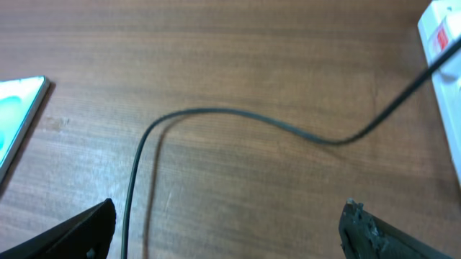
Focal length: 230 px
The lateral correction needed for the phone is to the left.
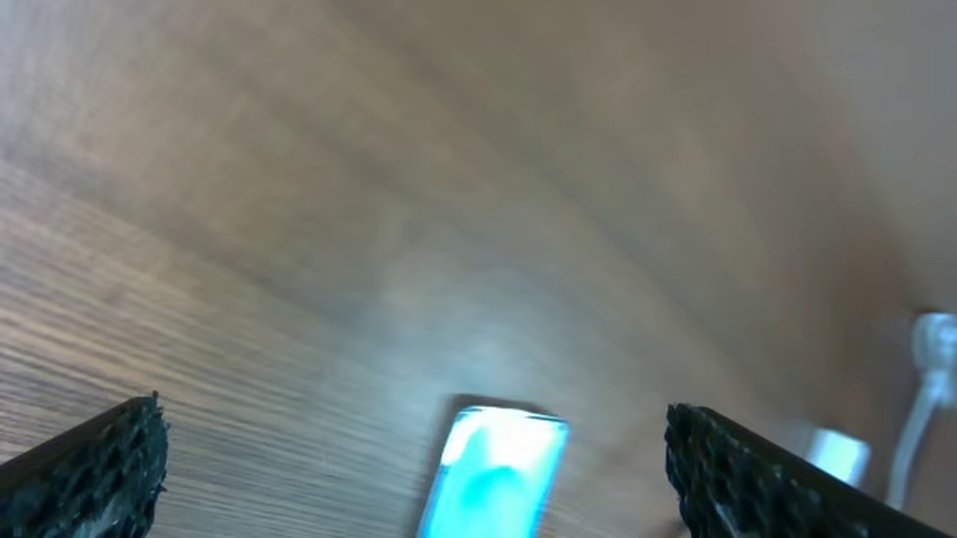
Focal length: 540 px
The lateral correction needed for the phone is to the right.
